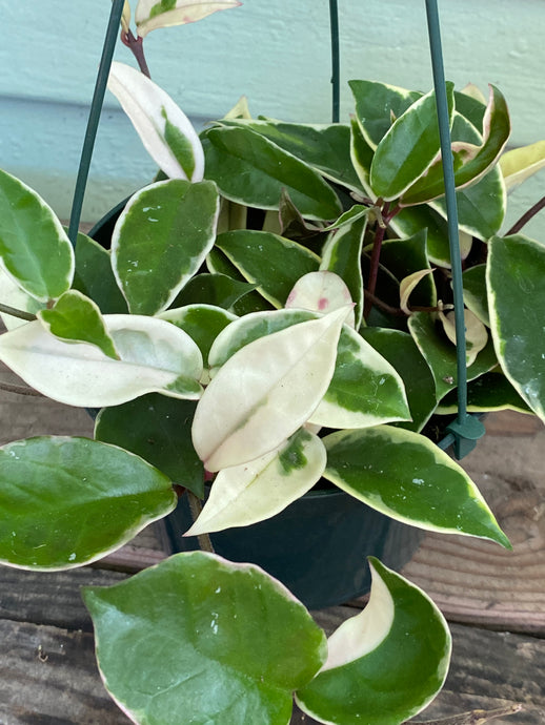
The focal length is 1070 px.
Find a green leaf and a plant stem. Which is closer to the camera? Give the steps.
Green leaf: pixel (203, 642), depth ≈ 38.6 cm
Plant stem: pixel (375, 263), depth ≈ 50.0 cm
Compare the depths: 38.6 < 50.0
Closer to the camera: green leaf
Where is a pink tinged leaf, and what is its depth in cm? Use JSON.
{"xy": [266, 392], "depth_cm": 39.5}
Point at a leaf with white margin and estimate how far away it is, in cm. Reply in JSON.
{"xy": [409, 480], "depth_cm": 45.4}
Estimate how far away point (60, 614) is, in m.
0.593
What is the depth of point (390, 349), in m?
0.495
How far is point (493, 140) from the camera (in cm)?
45.7
